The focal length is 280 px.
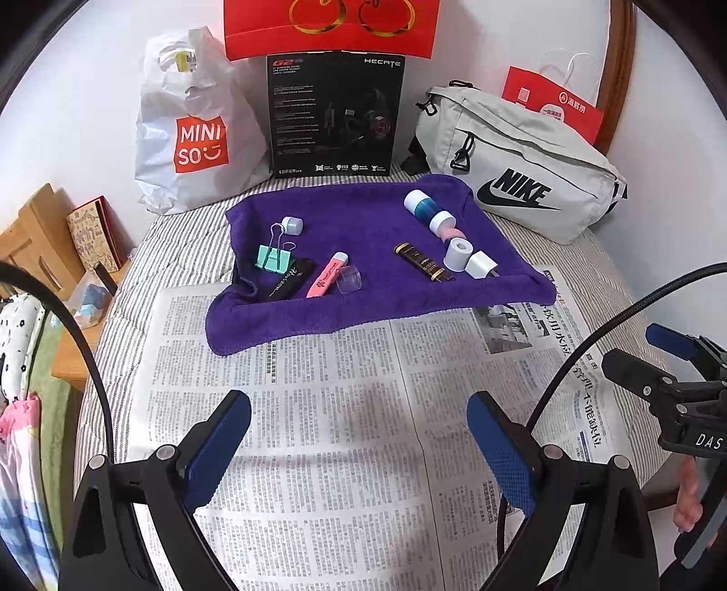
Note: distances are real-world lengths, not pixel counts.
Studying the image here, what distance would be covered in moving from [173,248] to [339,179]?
0.302m

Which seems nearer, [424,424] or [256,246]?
[424,424]

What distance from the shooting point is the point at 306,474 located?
186mm

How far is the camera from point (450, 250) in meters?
0.312

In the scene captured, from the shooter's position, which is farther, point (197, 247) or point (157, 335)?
point (197, 247)

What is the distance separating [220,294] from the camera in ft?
0.782

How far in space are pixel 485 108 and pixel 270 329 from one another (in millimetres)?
440

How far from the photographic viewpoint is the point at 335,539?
15.7 centimetres

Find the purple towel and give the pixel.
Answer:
[363, 227]

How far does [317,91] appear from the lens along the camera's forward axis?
32.2 cm

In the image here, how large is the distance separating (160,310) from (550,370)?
44.7cm

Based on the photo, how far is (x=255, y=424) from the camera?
209 millimetres

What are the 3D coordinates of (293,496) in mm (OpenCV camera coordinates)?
(-50, 136, 174)

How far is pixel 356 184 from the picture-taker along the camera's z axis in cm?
37.1

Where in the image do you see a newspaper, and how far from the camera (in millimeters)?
(317,431), 210 millimeters

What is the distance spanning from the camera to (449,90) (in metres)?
0.318

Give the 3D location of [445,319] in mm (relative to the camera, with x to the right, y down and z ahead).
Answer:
(91, 4, 287)

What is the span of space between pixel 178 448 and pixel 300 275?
0.238 metres

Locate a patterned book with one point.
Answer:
(92, 232)

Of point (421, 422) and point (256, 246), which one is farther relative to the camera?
point (256, 246)
